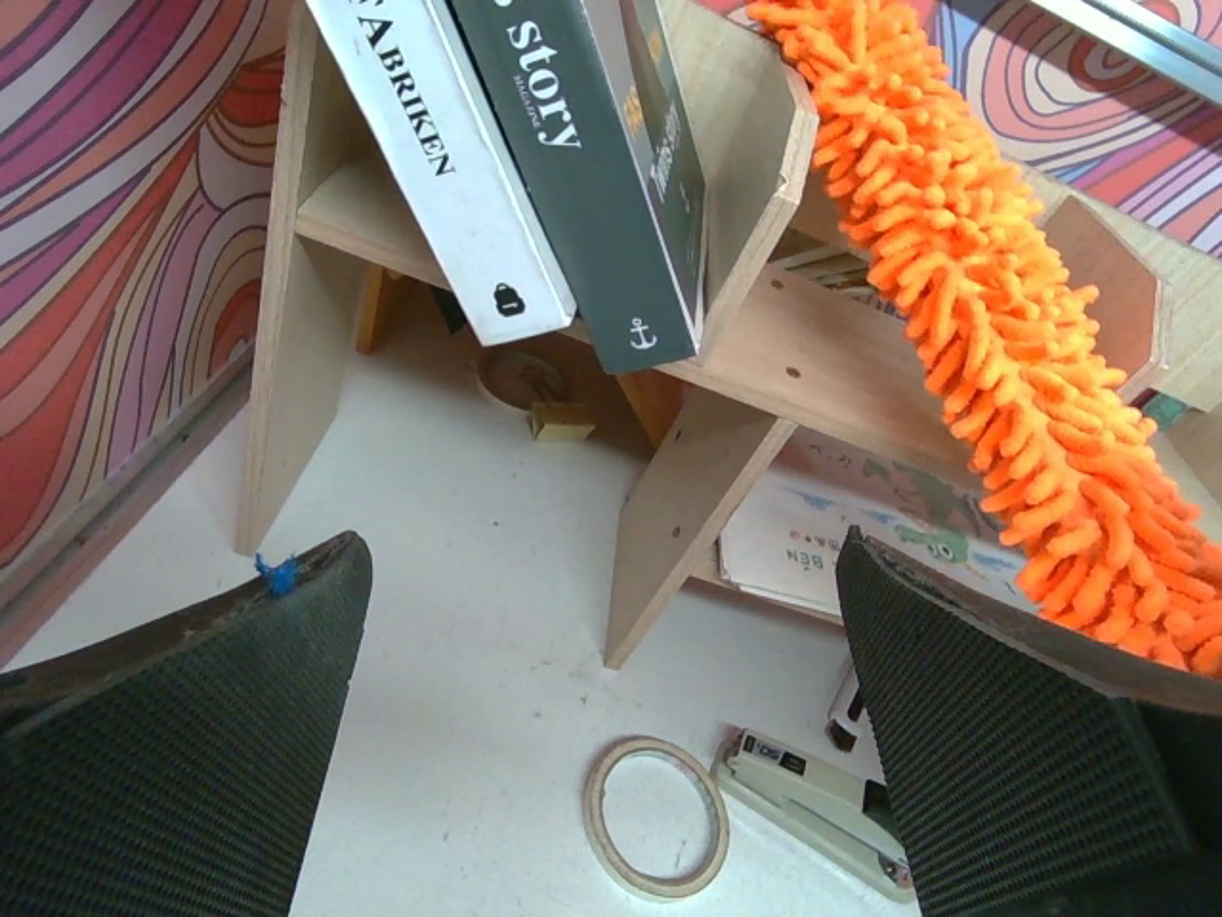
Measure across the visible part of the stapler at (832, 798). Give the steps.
True size ≈ 5.2 cm
Edge pixels: (804, 842), (849, 774)
Size in pixels = sqrt((849 - 804)^2 + (842 - 774)^2) = 82 px
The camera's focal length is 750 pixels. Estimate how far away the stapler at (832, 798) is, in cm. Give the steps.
Distance = focal length * true size / size in pixels = 750 * 5.2 / 82 = 47.6 cm
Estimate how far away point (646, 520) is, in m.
0.542
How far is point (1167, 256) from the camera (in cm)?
43.4
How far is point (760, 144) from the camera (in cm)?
33.3
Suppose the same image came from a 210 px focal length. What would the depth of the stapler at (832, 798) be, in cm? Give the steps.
Distance = focal length * true size / size in pixels = 210 * 5.2 / 82 = 13.3 cm
